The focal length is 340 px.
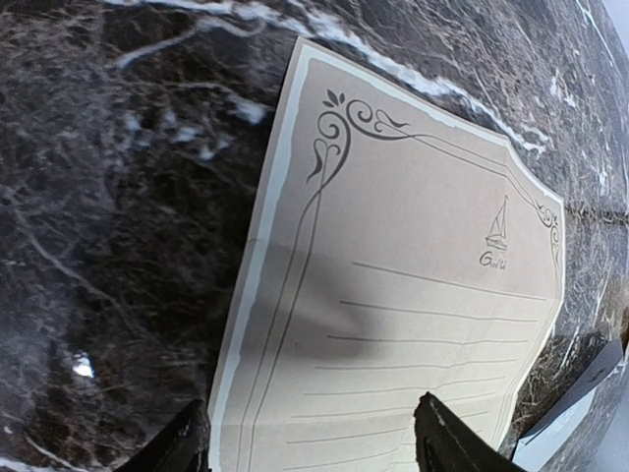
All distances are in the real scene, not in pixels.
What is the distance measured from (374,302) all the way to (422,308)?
2.2 cm

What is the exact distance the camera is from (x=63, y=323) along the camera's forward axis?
0.07 metres

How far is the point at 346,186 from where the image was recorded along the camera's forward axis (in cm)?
10.2

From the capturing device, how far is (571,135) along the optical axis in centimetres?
17.1

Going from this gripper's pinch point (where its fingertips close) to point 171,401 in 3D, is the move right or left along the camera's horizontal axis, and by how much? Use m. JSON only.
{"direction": "left", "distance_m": 0.044}

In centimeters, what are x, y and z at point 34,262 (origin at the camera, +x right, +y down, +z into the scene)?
(-7.3, 0.7, 7.0)

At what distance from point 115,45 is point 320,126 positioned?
6.5 centimetres

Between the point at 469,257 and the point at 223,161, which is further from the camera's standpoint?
the point at 469,257

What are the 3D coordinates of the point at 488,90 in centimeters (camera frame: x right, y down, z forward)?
(8.4, -6.7, 12.9)

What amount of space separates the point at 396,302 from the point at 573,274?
0.18 metres

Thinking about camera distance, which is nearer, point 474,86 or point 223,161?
point 223,161

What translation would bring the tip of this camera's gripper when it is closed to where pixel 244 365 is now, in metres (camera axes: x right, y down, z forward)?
(-0.022, -0.015, 0.006)

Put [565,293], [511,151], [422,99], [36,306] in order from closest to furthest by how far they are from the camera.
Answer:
[36,306] < [422,99] < [511,151] < [565,293]

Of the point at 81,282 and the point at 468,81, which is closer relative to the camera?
the point at 81,282

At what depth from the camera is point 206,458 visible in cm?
8.4

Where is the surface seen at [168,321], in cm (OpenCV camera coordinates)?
(-3.9, 2.3, 8.7)

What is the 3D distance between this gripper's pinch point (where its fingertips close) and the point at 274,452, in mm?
32

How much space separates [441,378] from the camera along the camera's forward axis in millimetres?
136

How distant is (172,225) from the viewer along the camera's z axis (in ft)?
0.28

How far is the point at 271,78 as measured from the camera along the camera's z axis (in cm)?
9.0

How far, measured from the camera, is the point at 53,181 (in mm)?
70

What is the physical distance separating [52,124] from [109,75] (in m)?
0.02

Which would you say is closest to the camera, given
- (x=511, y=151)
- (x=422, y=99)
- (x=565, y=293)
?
(x=422, y=99)

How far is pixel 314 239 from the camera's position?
100 millimetres

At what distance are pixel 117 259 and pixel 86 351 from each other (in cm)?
2.9

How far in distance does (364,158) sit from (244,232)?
1.73 inches

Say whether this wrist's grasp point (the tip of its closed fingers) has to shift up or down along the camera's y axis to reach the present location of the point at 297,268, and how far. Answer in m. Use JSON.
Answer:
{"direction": "up", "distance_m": 0.045}
